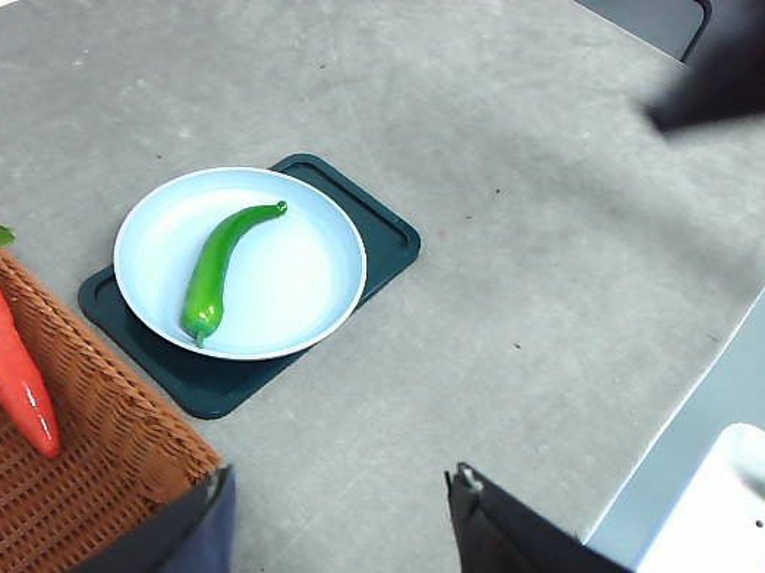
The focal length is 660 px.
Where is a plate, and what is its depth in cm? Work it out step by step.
Pixel: (296, 274)
Opposite edges: (115, 263), (365, 263)
Span in pixels = 365 − 115 = 250 px
True span ≈ 20.4 cm
Distance = focal length × true span / span in pixels = 660 × 20.4 / 250 = 53.9 cm
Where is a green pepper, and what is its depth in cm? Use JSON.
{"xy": [202, 314], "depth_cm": 50.1}
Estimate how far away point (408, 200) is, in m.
0.64
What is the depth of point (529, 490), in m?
0.49
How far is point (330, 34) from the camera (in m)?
0.78
